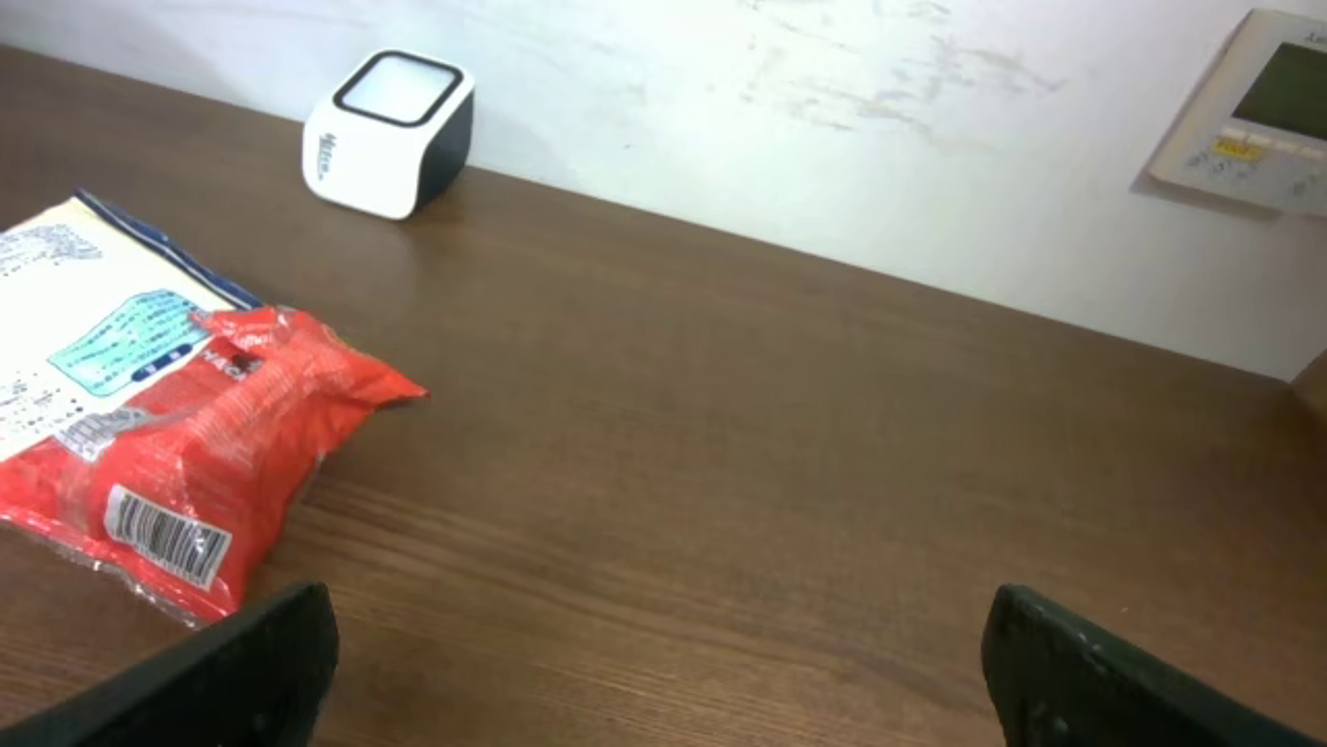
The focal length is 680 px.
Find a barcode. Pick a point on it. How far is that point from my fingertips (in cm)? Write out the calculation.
Where the fingertips would meet: at (656, 618), depth ≈ 9.5 cm
Barcode: at (181, 542), depth ≈ 22.7 cm
Forward = object depth - fingertip depth = 22.7 - 9.5 = 13.2 cm
Right of the fingertips ≈ -16.2 cm
Down from the fingertips ≈ 2.4 cm
Total distance = √(forward² + right² + down²) = √(13.2² + (-16.2)² + 2.4²) = 21.0 cm
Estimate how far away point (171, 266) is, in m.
0.332
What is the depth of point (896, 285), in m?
0.608
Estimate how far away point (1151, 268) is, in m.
0.585
